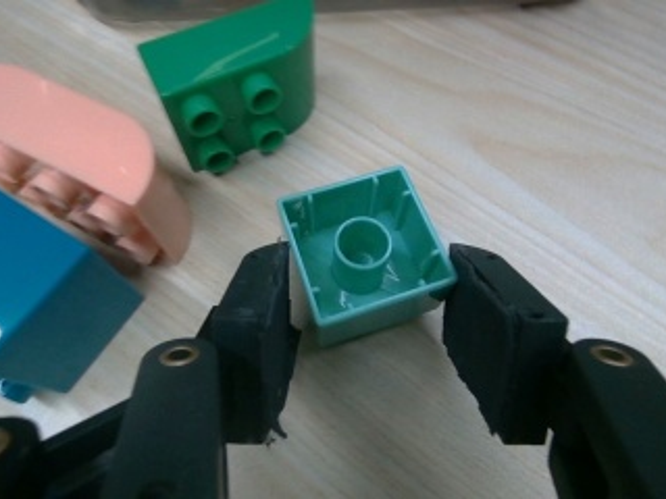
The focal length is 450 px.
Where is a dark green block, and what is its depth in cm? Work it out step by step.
Position in the image: (232, 86)
Endpoints: (166, 113), (314, 62)
Span in pixels = √((314 − 166)² + (113 − 62)²) = 157 px
Actual span ≈ 4.3 cm
Depth = focal length × actual span ÷ span in pixels = 450 × 4.3 ÷ 157 = 12.3 cm
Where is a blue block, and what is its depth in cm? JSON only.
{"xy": [15, 290], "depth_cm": 8.5}
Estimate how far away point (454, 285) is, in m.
0.087
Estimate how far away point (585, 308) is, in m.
0.119
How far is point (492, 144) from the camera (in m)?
0.141
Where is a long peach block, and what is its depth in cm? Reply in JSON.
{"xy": [61, 146], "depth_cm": 9.9}
